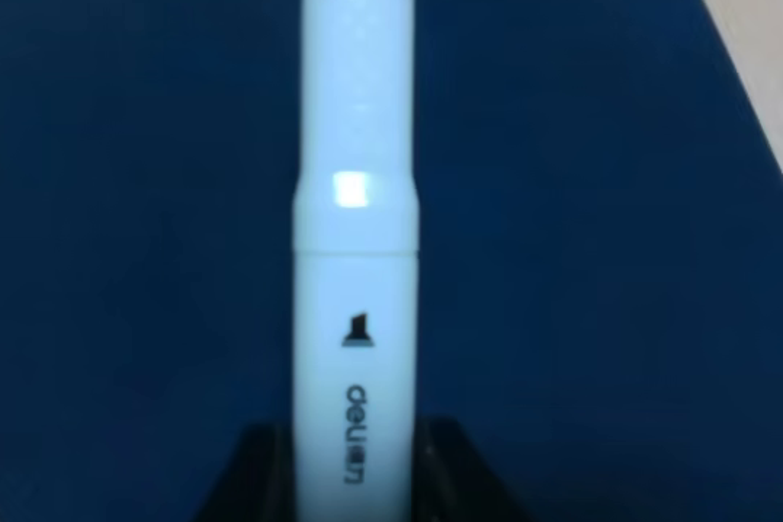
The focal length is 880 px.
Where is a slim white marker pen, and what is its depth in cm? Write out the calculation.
Location: (355, 208)
Opposite edges: (295, 275), (416, 275)
Apparent size = 416 - 295 = 121 px
Physical size ~ 1.4 cm
Depth = focal length * physical size / apparent size = 880 * 1.4 / 121 = 10.2 cm
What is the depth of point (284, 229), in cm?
15.4
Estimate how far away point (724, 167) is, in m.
0.160
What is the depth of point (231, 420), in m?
0.160
